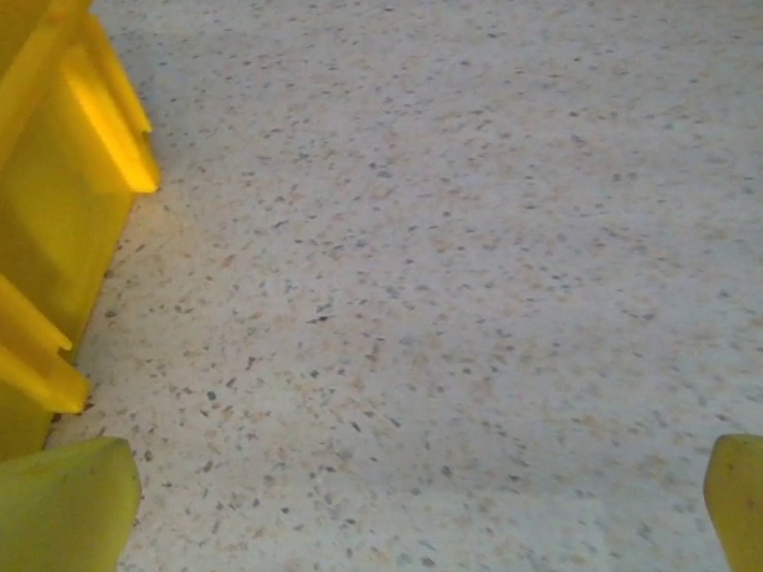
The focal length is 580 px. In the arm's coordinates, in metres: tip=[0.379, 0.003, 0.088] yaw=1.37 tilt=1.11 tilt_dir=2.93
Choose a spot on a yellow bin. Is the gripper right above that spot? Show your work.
Yellow bin: pixel (27, 190)
Where the gripper would land: (417, 556)
Error right in the image ≈ -0.107 m
Error up in the image ≈ 0.081 m
Image right, in the arm's axes = (cos(yaw), sin(yaw)) = (cos(1.37), sin(1.37)) = (0.199, 0.980)
Image up, in the arm's axes = (-sin(yaw), cos(yaw)) = (-0.980, 0.199)
Move = error right * image right + error up * image up = -0.107 * (0.199, 0.980) + 0.081 * (-0.980, 0.199) = (-0.101, -0.089) m
Goal = tip + move = (0.379, 0.003) + (-0.101, -0.089) = (0.278, -0.086) m
Length of the move = sqrt((-0.101)^2 + (-0.089)^2) = 0.135 m
Lined up (within 0.02 m)? 0.135 >= 0.02, so no
